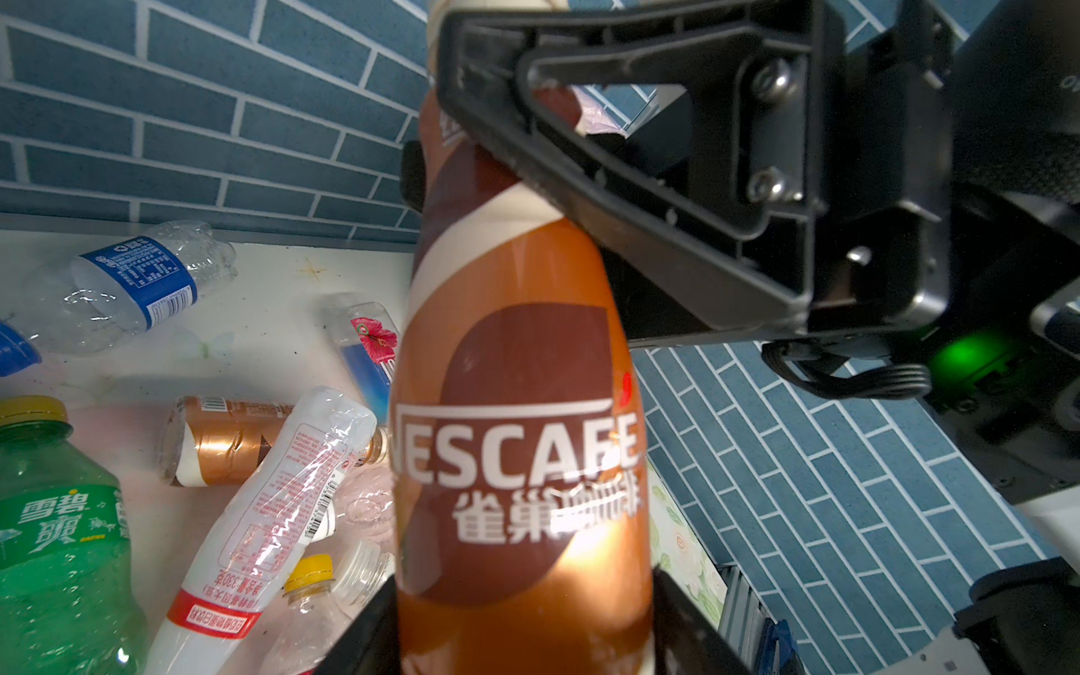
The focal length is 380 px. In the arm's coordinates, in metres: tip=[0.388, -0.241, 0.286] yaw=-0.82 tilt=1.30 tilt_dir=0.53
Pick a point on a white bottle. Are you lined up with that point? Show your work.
White bottle: pixel (95, 298)
Where the gripper would land if lowered vertically: below the picture
Error right in the picture ≈ -0.192 m
Error up in the picture ≈ 0.184 m
Picture right, in the arm's axes = (cos(yaw), sin(yaw)) = (cos(-0.82), sin(-0.82)) = (0.682, -0.731)
Picture up, in the arm's axes = (-sin(yaw), cos(yaw)) = (0.731, 0.682)
Move = error right × picture right + error up × picture up = -0.192 × (0.682, -0.731) + 0.184 × (0.731, 0.682) = (0.004, 0.266) m
Goal = tip + move = (0.388, -0.241) + (0.004, 0.266) = (0.392, 0.025) m
Distance to move = √(0.004² + 0.266²) = 0.266 m
Lined up (within 0.02 m)? 0.266 ≥ 0.02, so no
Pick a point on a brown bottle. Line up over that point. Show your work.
Brown bottle: pixel (549, 509)
Where the gripper would land if lowered vertically: below the picture
Error right in the picture ≈ -0.025 m
Error up in the picture ≈ -0.002 m
Picture right, in the arm's axes = (cos(yaw), sin(yaw)) = (cos(-0.82), sin(-0.82)) = (0.682, -0.731)
Picture up, in the arm's axes = (-sin(yaw), cos(yaw)) = (0.731, 0.682)
Move = error right × picture right + error up × picture up = -0.025 × (0.682, -0.731) + (-0.002) × (0.731, 0.682) = (-0.019, 0.017) m
Goal = tip + move = (0.388, -0.241) + (-0.019, 0.017) = (0.369, -0.224) m
Distance to move = √((-0.019)² + 0.017²) = 0.025 m
Lined up before moving (within 0.02 m)? 0.025 ≥ 0.02, so no
